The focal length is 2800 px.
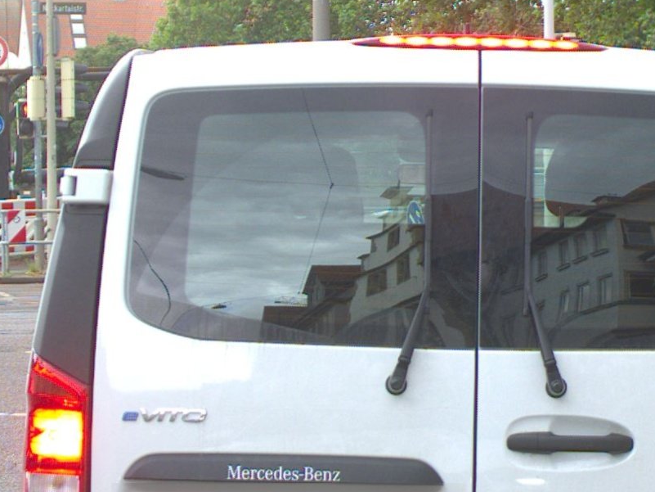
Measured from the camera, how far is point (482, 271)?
5.48 metres

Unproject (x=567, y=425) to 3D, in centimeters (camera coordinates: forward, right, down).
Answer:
(542, 46, 34)

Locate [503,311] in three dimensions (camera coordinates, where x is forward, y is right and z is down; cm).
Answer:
(545, 34, 13)

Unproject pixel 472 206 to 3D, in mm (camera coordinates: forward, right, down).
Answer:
(5499, 284, -77)

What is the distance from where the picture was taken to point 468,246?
214 inches

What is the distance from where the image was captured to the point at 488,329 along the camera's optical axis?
17.9 feet

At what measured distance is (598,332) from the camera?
18.3 feet

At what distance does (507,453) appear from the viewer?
5.40 meters

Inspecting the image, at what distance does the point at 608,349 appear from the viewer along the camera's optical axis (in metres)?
5.38

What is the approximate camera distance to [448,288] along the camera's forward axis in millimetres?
5461

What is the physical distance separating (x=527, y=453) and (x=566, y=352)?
0.69 ft

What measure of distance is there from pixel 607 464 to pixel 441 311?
43 cm

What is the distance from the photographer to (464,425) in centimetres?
543

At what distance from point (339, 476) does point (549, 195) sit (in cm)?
68

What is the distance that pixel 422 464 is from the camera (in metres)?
5.44
